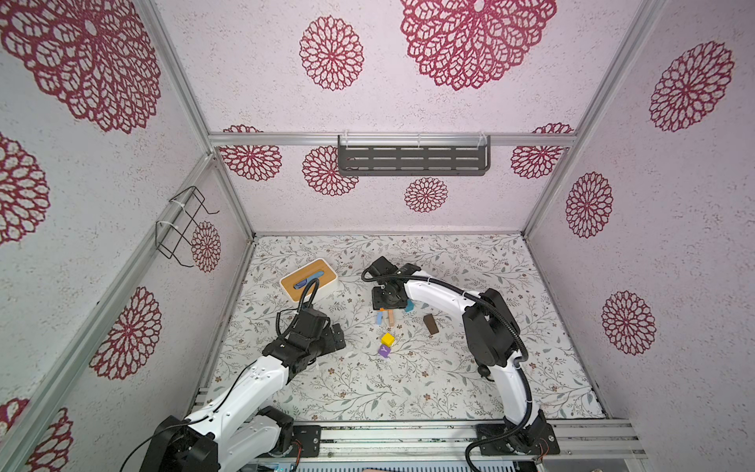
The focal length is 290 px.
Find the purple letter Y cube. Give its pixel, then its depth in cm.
(383, 350), 90.3 cm
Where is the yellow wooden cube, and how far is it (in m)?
(388, 340), 0.921 m
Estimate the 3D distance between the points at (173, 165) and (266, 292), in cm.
48.0
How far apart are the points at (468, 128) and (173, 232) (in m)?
0.92
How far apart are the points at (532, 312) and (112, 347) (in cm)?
116.2
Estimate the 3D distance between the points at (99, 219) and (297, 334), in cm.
46.4
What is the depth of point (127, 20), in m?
0.66
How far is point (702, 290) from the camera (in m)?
0.61
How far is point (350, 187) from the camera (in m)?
1.11
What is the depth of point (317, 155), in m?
1.01
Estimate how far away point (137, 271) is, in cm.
64.7
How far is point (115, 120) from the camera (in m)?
0.63
